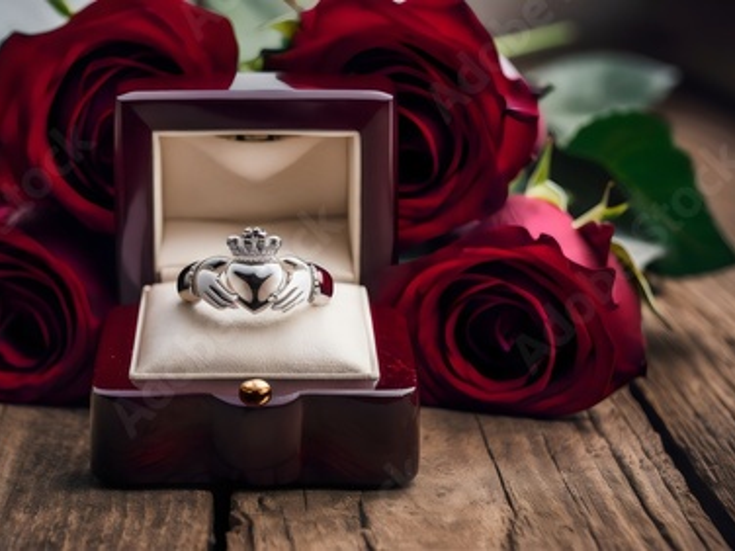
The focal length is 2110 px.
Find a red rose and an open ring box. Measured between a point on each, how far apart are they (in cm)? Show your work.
Red rose: at (522, 315), depth ≈ 37.9 cm
Open ring box: at (214, 348), depth ≈ 35.2 cm
Difference in the image plane ≈ 5.5 cm
Depth difference = 37.9 - 35.2 = 2.7 cm
Distance = √(difference in the image plane² + depth difference²) = √(5.5² + 2.7²) = 6.1 cm
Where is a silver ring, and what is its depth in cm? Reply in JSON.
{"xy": [255, 278], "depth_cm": 35.6}
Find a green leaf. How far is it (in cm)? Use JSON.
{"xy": [599, 88], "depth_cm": 49.0}
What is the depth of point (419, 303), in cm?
37.9
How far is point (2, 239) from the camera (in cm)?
38.0
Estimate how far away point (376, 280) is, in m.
0.38
